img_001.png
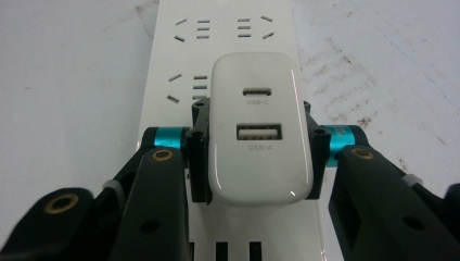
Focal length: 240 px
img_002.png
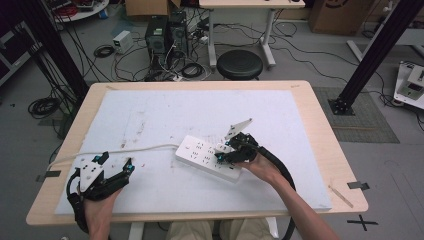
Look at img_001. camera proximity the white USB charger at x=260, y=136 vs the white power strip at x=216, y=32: the white USB charger
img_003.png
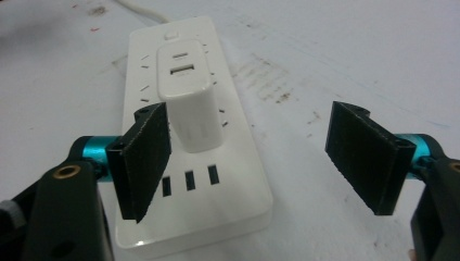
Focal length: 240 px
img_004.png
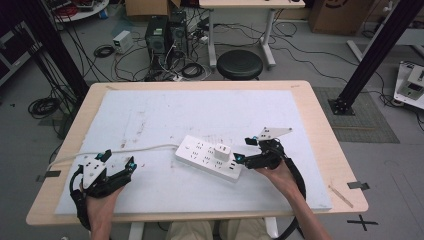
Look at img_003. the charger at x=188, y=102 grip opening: 0.9 inches
